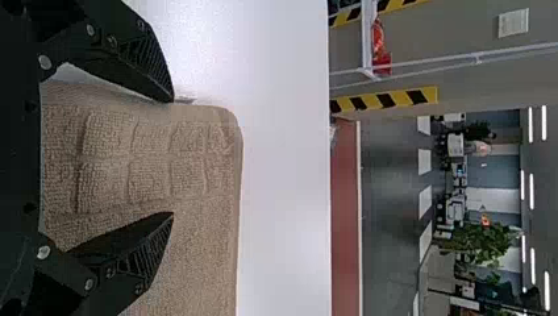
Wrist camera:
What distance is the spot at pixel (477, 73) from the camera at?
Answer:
Maybe 62.9 in.
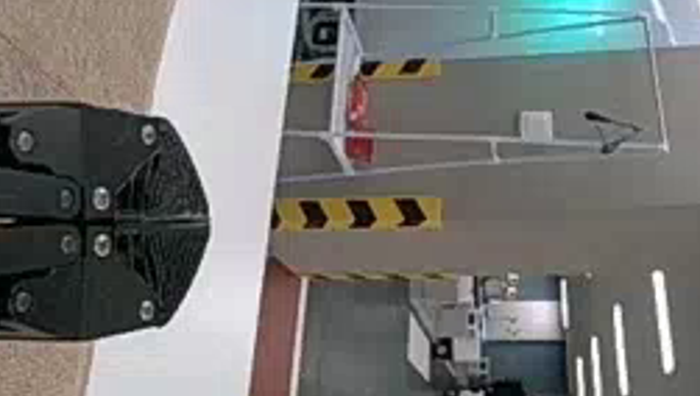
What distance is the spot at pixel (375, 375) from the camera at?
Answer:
Maybe 195.3 in.
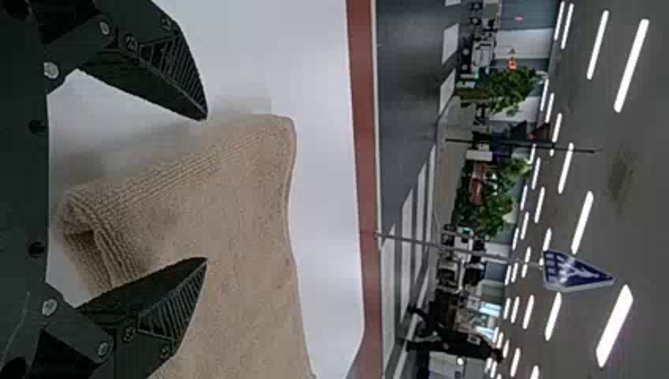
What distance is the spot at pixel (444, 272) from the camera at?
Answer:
Maybe 311.7 in.
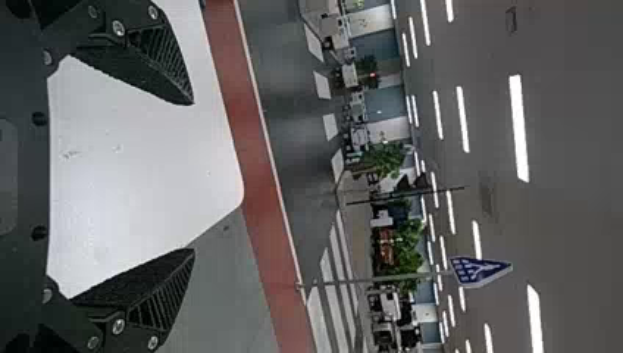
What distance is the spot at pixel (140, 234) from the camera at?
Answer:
Maybe 13.5 in.
